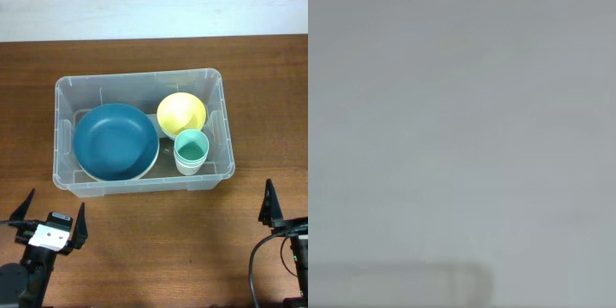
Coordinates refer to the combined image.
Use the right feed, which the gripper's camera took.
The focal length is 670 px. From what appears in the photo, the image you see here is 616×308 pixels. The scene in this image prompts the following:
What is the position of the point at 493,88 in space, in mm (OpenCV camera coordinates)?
(31, -62, 627)

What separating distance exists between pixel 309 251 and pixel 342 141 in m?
0.12

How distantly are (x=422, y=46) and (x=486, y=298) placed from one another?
0.31 metres

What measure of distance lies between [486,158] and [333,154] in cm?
15.4

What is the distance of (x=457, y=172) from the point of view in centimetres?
65.5

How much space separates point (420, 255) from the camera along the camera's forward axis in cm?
68.5

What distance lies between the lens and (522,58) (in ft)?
2.01

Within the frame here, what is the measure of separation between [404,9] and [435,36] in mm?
38

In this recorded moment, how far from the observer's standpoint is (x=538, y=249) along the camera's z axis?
0.65 m

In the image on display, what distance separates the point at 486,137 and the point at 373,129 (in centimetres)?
11.3

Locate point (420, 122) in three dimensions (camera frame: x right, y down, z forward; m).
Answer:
(-0.037, -0.030, 0.654)

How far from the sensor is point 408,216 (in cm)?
67.9

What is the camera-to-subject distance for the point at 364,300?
45.6cm

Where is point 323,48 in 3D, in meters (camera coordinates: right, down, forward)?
(-0.129, -0.101, 0.664)

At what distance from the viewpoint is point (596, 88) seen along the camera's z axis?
60.0 centimetres

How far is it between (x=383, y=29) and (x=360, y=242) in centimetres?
21.5

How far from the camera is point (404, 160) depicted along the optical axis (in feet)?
2.19

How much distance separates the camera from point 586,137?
613 millimetres
